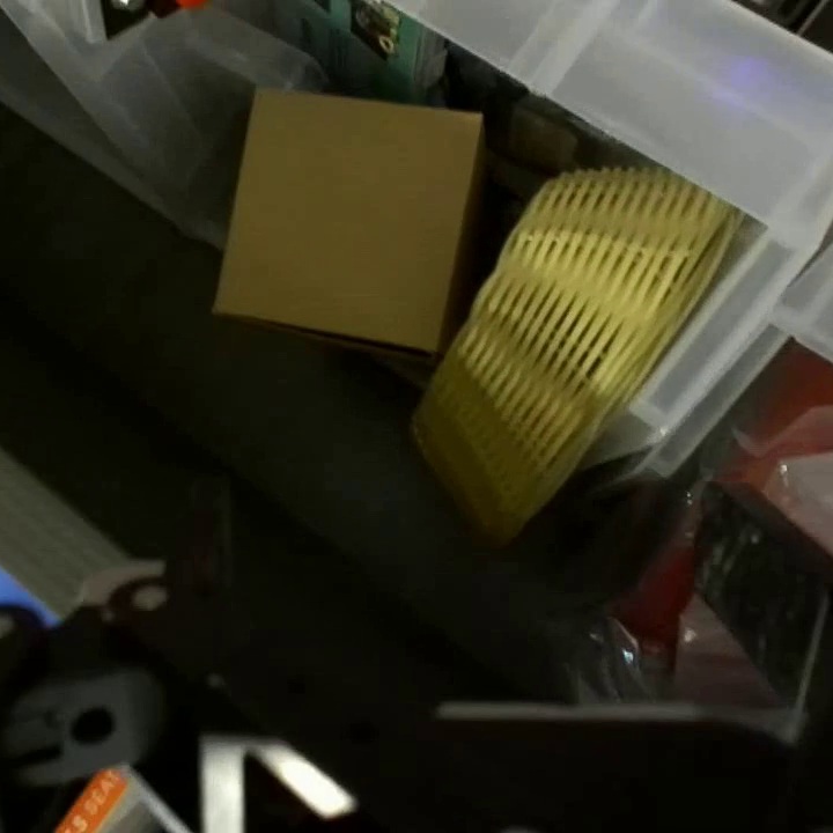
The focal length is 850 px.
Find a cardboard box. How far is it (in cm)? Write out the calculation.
Position in the image: (351, 219)
Endpoints: (336, 338), (381, 102)
Span in the image = √((381 − 336)² + (338 − 102)²) = 240 px
True span ≈ 10.2 cm
Depth = focal length × true span / span in the image = 850 × 10.2 / 240 = 36.1 cm
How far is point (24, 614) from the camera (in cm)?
10.9
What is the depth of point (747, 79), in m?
0.241
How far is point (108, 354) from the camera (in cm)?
61.2
